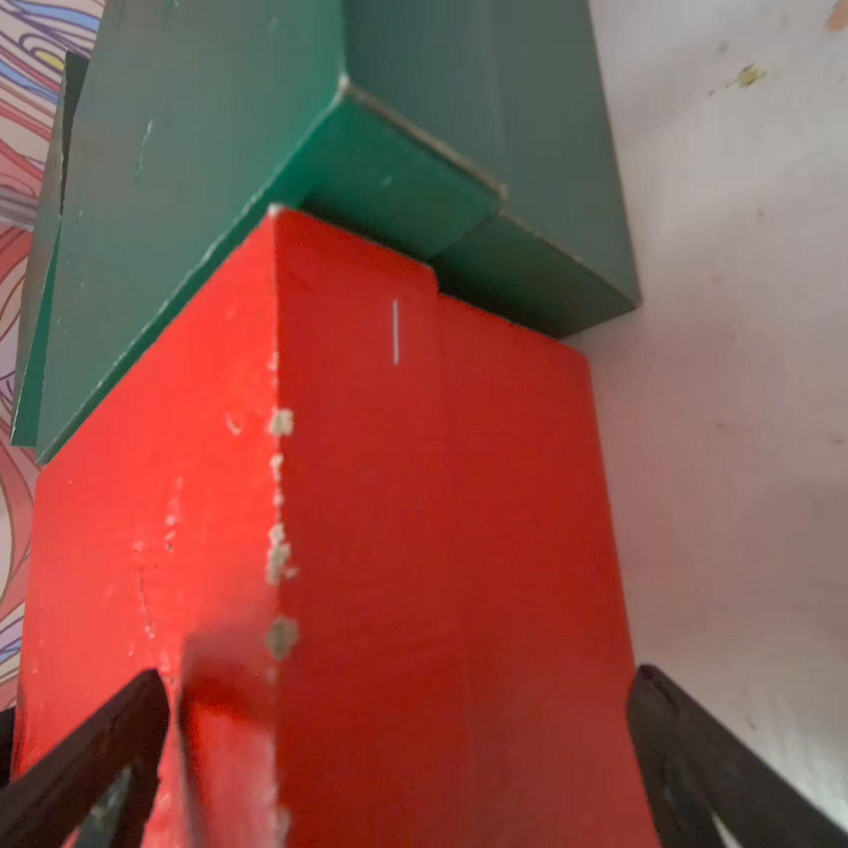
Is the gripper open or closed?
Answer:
The gripper is open, with its two fingers spread wide apart.
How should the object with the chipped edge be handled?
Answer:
Grip it gently by its flat sides, so that it isn't crushed and the worn edge isn't scuffed further.
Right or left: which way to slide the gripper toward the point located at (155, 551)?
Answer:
left
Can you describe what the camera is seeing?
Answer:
Two boxy objects, one red and one green, sit close together on a pale, slightly stained surface, with the green one at the top of the view. The red one has worn, chipped patches along its edge. A colourful swirling pattern shows along the left side, and dark gripper fingers reach in from the bottom corners.
